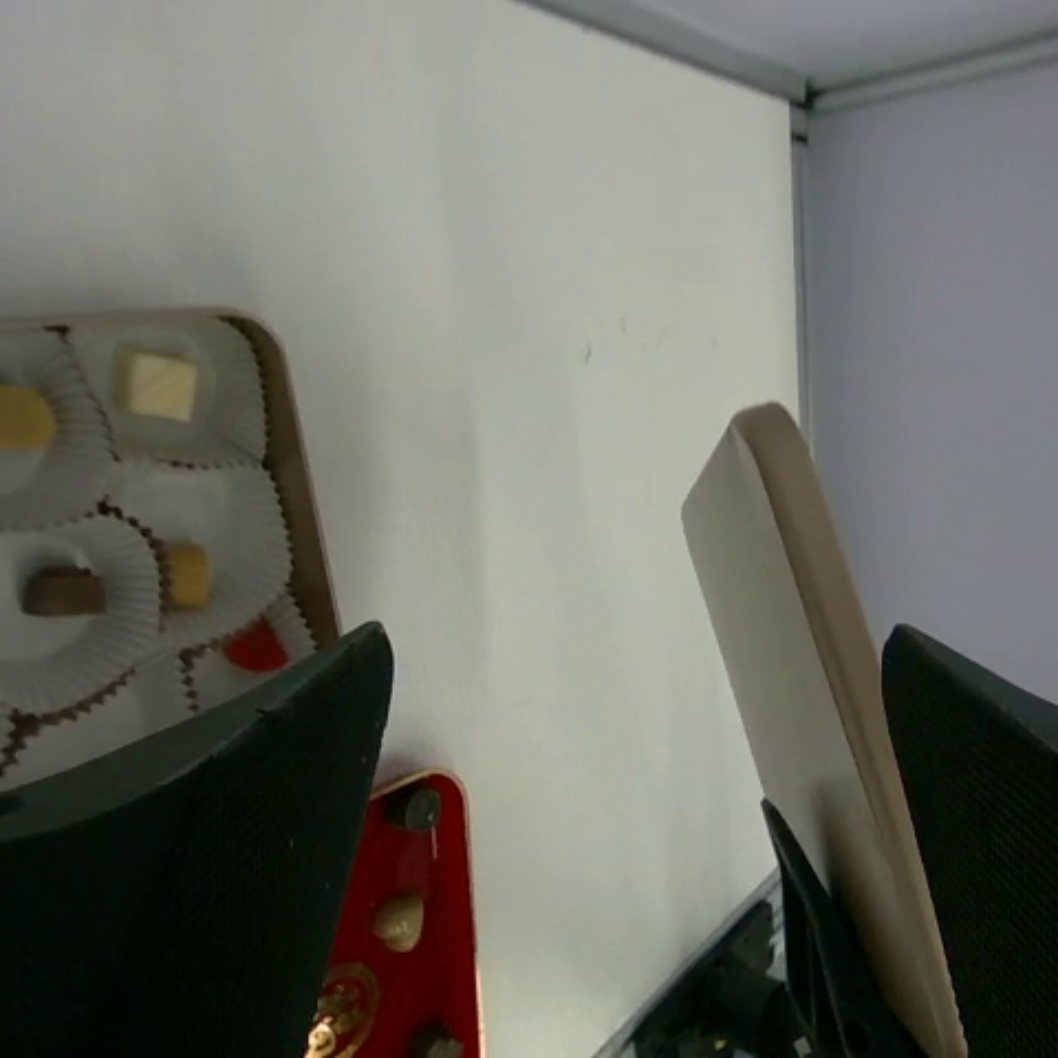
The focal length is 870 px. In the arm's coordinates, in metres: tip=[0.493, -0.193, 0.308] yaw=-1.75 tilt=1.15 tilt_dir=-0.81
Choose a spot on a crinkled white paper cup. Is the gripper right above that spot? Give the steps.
Crinkled white paper cup: at (42, 486)
Spot straight below the gripper: (44, 565)
Gap right in the image ≈ -0.002 m
Gap up in the image ≈ 0.028 m
Image right, in the arm's axes = (cos(yaw), sin(yaw)) = (cos(-1.75), sin(-1.75)) = (-0.178, -0.984)
Image up, in the arm's axes = (-sin(yaw), cos(yaw)) = (0.984, -0.178)
Move = gap right × image right + gap up × image up = -0.002 × (-0.178, -0.984) + 0.028 × (0.984, -0.178) = (0.028, -0.003) m
New position = tip + move = (0.493, -0.193) + (0.028, -0.003) = (0.521, -0.196) m
Length of the move = √(0.028² + (-0.003)²) = 0.028 m
Lined up (within 0.02 m)? 0.028 ≥ 0.02, so no
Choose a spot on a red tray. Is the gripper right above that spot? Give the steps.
Red tray: at (384, 997)
Spot straight below the gripper: (44, 565)
Gap right in the image ≈ 0.159 m
Gap up in the image ≈ -0.247 m
Image right, in the arm's axes = (cos(yaw), sin(yaw)) = (cos(-1.75), sin(-1.75)) = (-0.178, -0.984)
Image up, in the arm's axes = (-sin(yaw), cos(yaw)) = (0.984, -0.178)
Move = gap right × image right + gap up × image up = 0.159 × (-0.178, -0.984) + (-0.247) × (0.984, -0.178) = (-0.271, -0.112) m
New position = tip + move = (0.493, -0.193) + (-0.271, -0.112) = (0.222, -0.305) m
Length of the move = √((-0.271)² + (-0.112)²) = 0.293 m
Lined up (within 0.02 m)? 0.293 ≥ 0.02, so no
